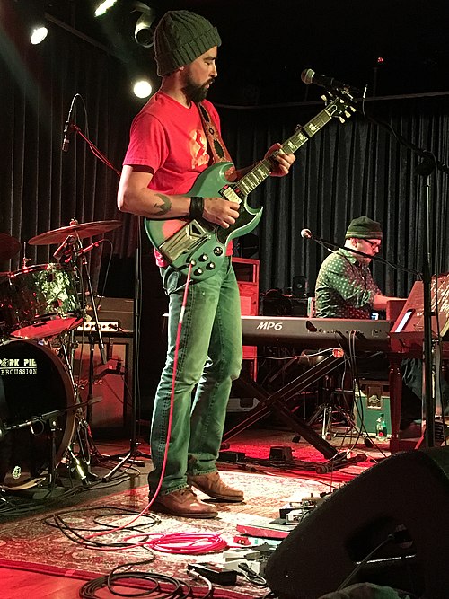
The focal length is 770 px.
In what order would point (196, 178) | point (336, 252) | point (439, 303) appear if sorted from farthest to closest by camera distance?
1. point (336, 252)
2. point (439, 303)
3. point (196, 178)

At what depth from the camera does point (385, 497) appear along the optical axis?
4.38ft

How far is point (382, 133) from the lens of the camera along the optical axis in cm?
841

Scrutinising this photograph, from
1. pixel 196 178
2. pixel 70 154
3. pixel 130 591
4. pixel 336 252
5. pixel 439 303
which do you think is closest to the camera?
pixel 130 591

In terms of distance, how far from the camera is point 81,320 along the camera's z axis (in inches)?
144

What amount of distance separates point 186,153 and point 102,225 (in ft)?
3.14

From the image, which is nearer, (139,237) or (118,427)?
(139,237)

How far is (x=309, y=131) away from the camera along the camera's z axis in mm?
3289

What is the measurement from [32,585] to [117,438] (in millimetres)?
3559

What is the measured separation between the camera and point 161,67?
298 centimetres

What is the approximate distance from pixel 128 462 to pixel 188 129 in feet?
6.67

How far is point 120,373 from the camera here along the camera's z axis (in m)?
5.22

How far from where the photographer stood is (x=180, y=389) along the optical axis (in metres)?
2.86

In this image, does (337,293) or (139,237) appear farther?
(337,293)

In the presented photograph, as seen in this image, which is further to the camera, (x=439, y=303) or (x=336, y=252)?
(x=336, y=252)

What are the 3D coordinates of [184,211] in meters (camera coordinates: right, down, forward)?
(-0.15, -0.32, 2.80)

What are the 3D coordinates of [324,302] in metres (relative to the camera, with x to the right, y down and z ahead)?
(0.70, 0.02, 5.35)

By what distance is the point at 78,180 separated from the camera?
658 centimetres

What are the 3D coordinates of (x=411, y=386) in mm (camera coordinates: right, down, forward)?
(1437, 668, 5914)

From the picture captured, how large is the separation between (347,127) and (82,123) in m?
3.29

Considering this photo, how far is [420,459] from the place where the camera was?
1.28m

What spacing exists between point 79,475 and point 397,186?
5.75 metres

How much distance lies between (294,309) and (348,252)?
67.5 inches
